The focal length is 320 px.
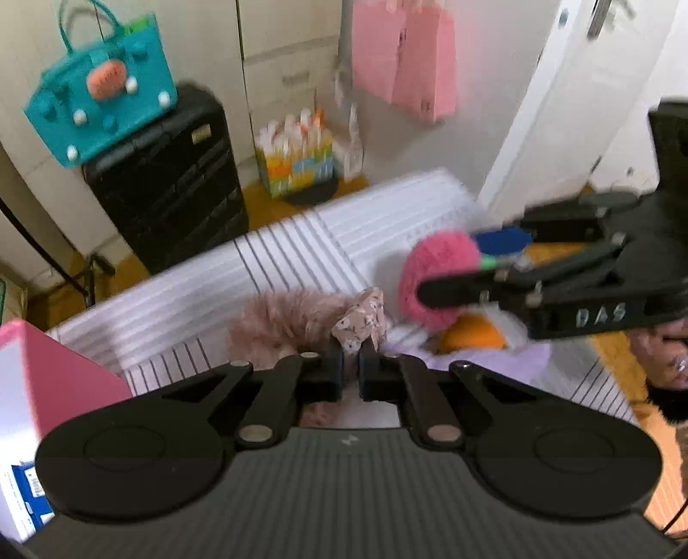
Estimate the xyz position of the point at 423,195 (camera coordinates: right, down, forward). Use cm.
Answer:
(7.3, -6.8, 30.1)

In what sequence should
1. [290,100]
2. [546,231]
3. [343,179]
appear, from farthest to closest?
1. [343,179]
2. [290,100]
3. [546,231]

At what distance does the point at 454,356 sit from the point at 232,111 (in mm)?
966

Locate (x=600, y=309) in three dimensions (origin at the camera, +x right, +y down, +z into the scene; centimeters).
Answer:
(9.2, 1.6, 9.0)

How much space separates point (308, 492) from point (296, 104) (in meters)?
1.144

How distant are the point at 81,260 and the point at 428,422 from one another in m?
1.343

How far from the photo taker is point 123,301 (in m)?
0.211

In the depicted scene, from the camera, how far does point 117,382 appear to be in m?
0.162

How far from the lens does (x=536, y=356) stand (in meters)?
0.169

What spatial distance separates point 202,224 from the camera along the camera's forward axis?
807 mm

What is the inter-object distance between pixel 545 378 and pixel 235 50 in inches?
38.04

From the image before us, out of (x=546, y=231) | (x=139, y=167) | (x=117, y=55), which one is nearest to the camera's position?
(x=546, y=231)

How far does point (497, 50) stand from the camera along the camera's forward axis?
0.503 metres

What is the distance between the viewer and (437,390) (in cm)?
8.0

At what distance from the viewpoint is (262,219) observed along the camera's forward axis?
1.106 m

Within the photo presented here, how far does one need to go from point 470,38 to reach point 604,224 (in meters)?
0.631

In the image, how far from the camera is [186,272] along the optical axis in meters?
0.232

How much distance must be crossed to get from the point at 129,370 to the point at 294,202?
1012 millimetres

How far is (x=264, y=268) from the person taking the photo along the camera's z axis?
0.242 m

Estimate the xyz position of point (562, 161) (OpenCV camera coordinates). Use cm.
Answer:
(74.8, -36.0, 89.2)

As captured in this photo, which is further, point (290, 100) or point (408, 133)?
point (290, 100)

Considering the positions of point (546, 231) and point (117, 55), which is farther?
point (117, 55)
